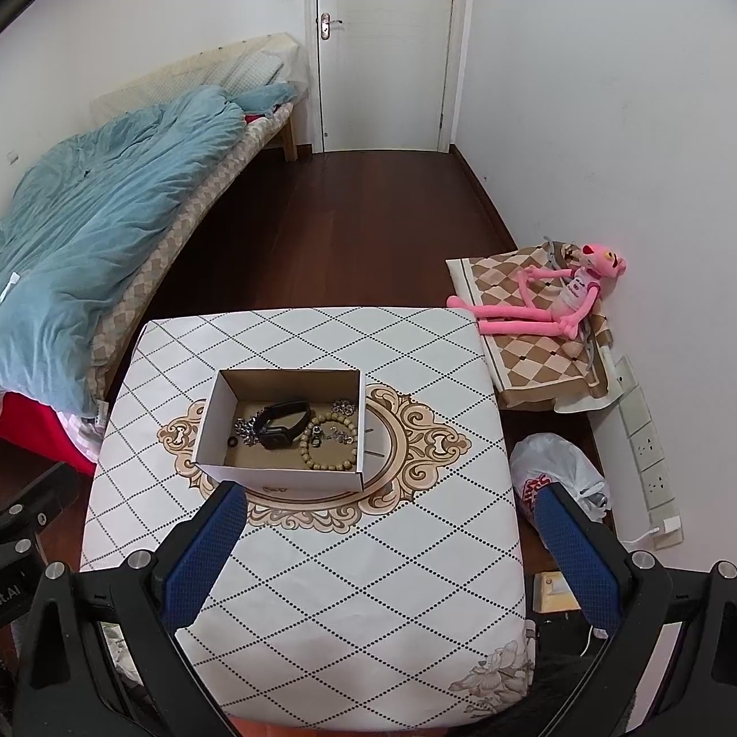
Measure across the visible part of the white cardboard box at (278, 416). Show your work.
True size ≈ 14.7 cm
Edges: (277, 496), (279, 369)
Apparent size = sqrt((279 - 277)^2 + (496 - 369)^2) = 127 px
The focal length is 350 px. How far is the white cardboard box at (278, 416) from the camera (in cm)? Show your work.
Depth = focal length * true size / apparent size = 350 * 14.7 / 127 = 40.5 cm
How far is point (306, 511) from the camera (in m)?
0.37
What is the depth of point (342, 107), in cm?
171.0
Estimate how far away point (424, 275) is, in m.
1.27
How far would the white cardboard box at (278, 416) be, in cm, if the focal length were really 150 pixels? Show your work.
Depth = focal length * true size / apparent size = 150 * 14.7 / 127 = 17.4 cm
